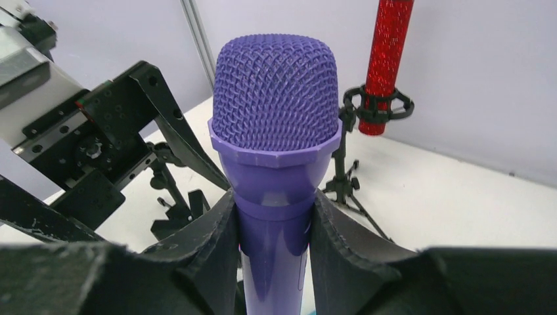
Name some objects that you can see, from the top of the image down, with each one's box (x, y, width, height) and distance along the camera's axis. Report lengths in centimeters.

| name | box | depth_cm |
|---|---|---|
| red cylinder | [359, 0, 55, 136] | 32.8 |
| black metal stand | [323, 85, 91, 158] | 43.3 |

